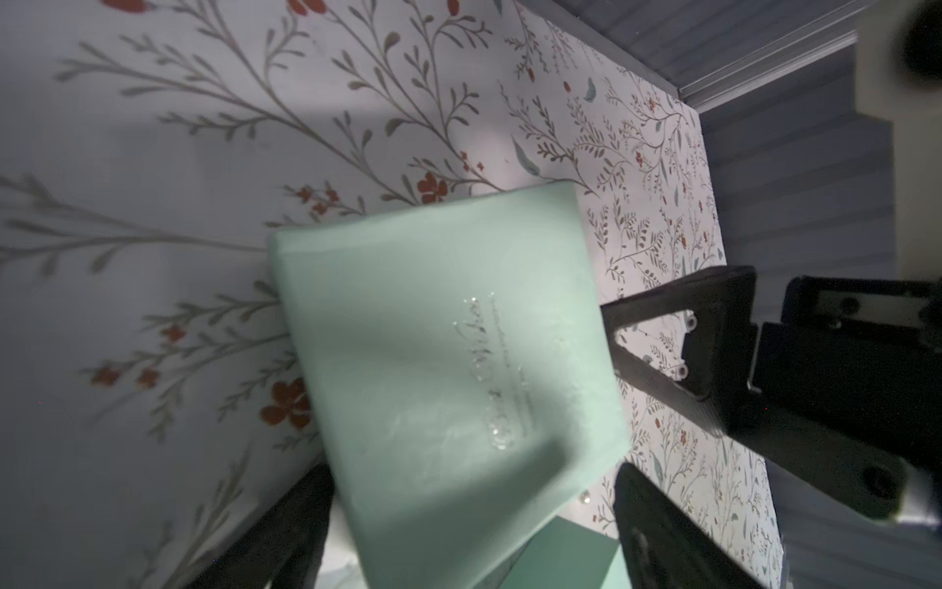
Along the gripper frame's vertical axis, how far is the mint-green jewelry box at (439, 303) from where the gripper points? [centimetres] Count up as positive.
5
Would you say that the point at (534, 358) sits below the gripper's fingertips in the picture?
no
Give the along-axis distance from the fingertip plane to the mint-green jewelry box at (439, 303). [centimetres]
1
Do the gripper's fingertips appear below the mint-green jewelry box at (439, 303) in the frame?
yes
